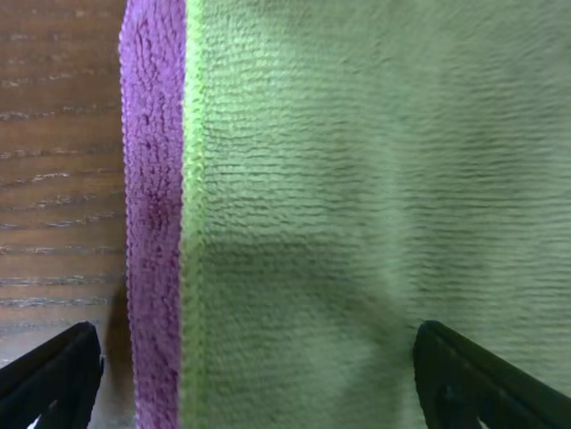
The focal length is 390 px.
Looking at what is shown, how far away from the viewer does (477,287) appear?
97 mm

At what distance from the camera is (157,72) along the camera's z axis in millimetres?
99

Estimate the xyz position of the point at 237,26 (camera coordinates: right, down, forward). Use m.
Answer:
(-0.012, -0.044, 0.090)

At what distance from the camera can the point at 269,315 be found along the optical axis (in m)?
0.082

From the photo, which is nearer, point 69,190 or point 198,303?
point 198,303

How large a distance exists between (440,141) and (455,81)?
0.016 metres

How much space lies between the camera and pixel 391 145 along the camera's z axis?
3.77 inches

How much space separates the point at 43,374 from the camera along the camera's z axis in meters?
0.069

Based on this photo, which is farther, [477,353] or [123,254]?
[123,254]

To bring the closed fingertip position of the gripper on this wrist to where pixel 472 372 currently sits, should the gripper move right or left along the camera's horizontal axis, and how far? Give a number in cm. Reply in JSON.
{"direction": "right", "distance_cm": 4.1}

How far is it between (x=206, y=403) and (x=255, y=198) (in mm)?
43

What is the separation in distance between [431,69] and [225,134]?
5.5 cm

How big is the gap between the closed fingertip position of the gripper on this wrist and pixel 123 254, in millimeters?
43

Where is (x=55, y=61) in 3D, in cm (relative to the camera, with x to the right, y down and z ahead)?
(-6.4, -4.3, 10.2)

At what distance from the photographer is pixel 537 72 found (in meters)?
0.103

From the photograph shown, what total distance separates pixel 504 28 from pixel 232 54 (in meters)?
0.071

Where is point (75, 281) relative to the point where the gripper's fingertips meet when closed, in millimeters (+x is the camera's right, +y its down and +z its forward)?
(-48, -16, 4)

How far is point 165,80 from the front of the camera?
0.098 metres

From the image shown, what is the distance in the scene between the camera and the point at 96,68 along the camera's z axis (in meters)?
0.103

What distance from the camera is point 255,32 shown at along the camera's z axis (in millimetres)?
91

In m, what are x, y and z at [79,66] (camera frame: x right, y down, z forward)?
(-0.058, -0.041, 0.103)

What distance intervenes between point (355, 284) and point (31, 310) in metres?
0.083

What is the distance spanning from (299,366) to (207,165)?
0.155 ft
